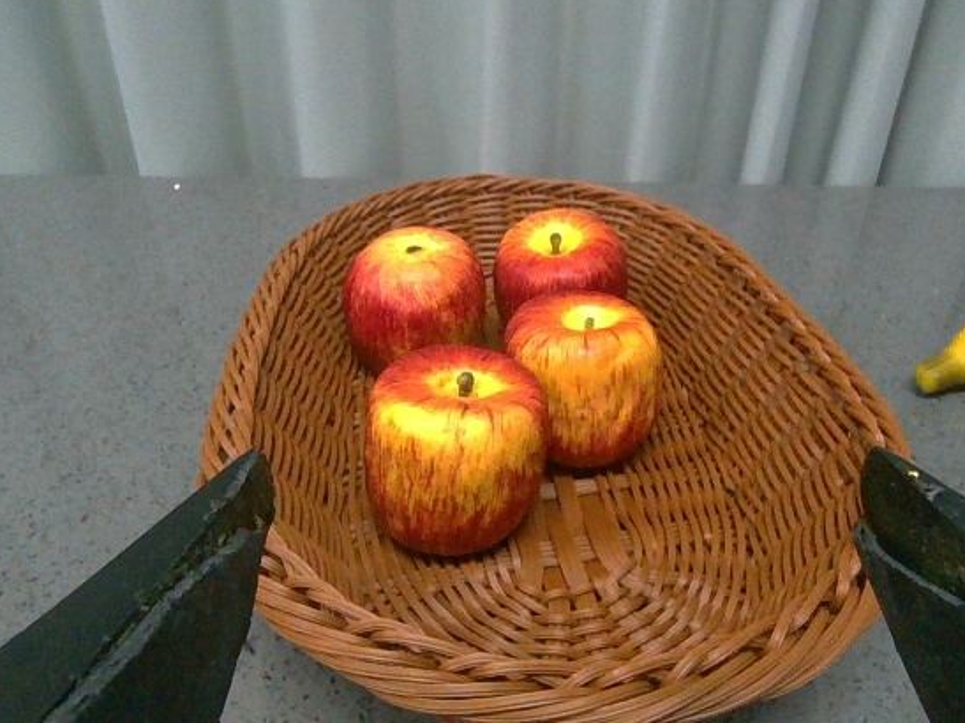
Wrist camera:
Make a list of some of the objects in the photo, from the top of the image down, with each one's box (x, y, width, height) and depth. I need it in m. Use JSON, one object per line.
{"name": "brown wicker basket", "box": [199, 175, 711, 548], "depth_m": 0.250}
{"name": "red yellow apple", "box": [492, 208, 136, 116], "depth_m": 0.338}
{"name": "red yellow apple", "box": [342, 226, 143, 148], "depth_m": 0.326}
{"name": "red yellow apple", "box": [505, 293, 158, 174], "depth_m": 0.272}
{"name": "red yellow apple", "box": [363, 344, 186, 211], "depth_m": 0.227}

